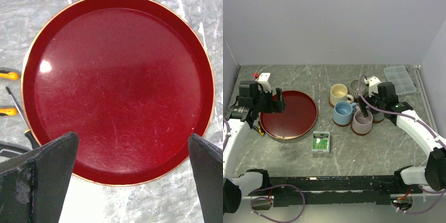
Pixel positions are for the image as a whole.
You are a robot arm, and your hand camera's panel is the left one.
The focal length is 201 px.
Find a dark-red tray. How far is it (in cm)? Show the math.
Position in the image: (118, 83)
Edges: (21, 92), (214, 92)
Size in the image = 214 - 21 = 193 px
Physical size ≈ 30.1 cm
Depth = focal length * physical size / size in the image = 201 * 30.1 / 193 = 31.3 cm
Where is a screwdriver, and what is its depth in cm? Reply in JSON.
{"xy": [18, 109], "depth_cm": 30.5}
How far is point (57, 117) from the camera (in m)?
0.317
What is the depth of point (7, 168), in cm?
8.0
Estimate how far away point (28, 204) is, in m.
0.084
